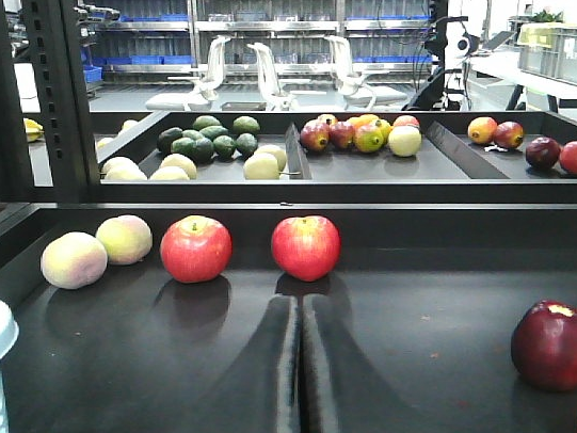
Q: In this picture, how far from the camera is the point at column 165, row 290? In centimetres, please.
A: Its depth is about 73.8 cm.
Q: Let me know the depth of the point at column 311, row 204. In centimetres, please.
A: The camera is 94.0 cm from the point at column 311, row 204.
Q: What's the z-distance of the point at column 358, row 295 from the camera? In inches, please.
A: About 28.2 in from the camera.
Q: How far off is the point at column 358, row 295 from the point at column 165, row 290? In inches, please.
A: Estimated: 10.4 in.
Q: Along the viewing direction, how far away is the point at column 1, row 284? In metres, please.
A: It's about 0.727 m away.
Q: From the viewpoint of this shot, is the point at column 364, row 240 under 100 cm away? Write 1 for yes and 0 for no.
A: 1
